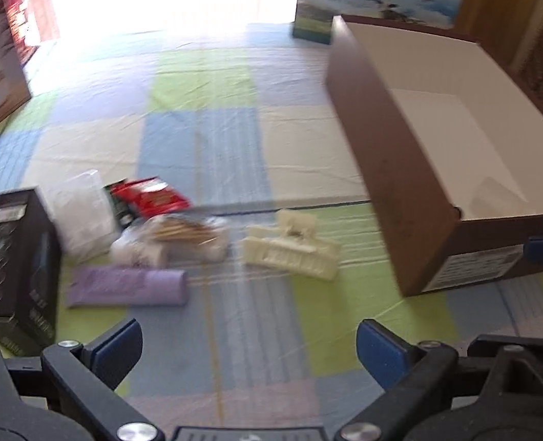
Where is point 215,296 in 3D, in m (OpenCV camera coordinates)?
(-0.048, 0.065, 0.321)

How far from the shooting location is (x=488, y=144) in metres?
0.49

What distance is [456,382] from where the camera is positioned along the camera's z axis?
8.7cm

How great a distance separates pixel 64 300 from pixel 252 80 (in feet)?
1.28

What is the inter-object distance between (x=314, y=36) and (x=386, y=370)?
62.3 centimetres

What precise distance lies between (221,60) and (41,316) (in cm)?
45.5

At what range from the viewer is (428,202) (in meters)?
0.28

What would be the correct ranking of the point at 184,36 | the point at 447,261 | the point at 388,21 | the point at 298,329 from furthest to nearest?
the point at 184,36, the point at 388,21, the point at 298,329, the point at 447,261

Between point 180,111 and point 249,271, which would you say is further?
point 180,111

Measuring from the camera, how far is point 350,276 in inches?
13.63

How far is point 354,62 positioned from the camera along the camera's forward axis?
40.2 cm

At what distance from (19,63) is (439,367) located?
0.58 metres

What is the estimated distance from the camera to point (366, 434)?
6.0 centimetres

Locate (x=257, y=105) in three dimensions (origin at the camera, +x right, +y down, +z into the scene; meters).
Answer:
(-0.017, -0.152, 0.489)

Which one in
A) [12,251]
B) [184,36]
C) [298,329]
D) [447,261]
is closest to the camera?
[12,251]

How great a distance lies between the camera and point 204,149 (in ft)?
1.41

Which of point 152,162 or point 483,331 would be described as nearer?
point 483,331

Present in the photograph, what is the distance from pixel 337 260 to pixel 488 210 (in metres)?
0.22

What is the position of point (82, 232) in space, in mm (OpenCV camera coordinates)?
(-173, 10, 320)

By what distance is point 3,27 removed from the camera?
362mm

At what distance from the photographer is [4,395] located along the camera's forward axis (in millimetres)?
60

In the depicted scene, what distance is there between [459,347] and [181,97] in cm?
44.6

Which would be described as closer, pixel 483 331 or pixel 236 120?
pixel 483 331
